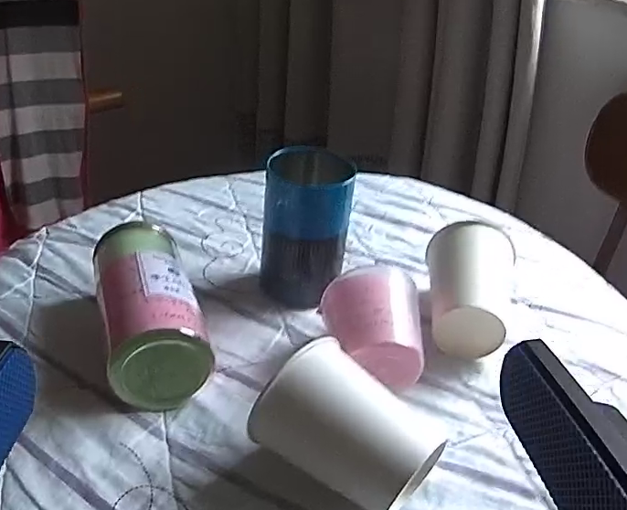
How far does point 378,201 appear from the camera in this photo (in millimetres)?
589

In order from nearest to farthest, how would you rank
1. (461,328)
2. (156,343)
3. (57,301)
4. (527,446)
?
1. (527,446)
2. (156,343)
3. (461,328)
4. (57,301)

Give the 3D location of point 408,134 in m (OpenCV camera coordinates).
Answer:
(0.195, -0.241, 1.117)

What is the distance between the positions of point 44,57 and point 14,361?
1086 millimetres

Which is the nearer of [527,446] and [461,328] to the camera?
[527,446]

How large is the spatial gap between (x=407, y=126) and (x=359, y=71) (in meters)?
0.19

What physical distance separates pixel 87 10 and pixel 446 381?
4.366 feet

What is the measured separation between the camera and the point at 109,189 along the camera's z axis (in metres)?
1.56

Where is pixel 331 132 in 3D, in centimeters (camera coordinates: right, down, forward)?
(4.4, -28.8, 131.3)

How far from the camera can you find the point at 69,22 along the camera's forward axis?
0.99 m

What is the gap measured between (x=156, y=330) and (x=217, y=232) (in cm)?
22.3

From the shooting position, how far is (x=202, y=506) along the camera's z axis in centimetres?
27.6

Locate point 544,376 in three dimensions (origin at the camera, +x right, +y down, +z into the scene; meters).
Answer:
(0.043, 0.023, 0.096)

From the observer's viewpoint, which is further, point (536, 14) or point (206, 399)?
point (536, 14)

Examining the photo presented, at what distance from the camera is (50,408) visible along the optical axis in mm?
320

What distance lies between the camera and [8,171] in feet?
3.37

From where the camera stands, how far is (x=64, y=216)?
3.761 ft

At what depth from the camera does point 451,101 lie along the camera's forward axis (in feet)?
3.24

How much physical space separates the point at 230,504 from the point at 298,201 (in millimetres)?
207

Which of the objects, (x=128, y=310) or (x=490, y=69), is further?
(x=490, y=69)

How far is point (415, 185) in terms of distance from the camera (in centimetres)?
63.1

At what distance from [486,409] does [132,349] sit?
223mm

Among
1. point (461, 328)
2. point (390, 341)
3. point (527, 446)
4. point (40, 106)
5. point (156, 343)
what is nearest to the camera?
point (527, 446)
